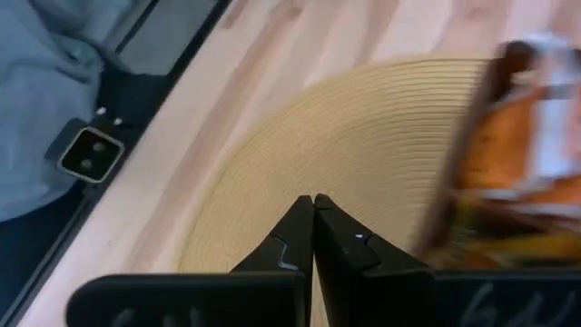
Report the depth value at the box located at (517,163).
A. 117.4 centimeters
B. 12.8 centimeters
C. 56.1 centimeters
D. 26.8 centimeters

B.

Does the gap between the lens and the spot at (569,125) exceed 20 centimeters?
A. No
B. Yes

A.

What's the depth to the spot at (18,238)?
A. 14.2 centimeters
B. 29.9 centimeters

B.

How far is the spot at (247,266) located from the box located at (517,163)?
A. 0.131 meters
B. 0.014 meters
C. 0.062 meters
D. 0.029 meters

A.

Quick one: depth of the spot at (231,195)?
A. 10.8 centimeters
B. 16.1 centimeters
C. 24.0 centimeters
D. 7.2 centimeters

C.

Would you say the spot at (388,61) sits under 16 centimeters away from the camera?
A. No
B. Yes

A.

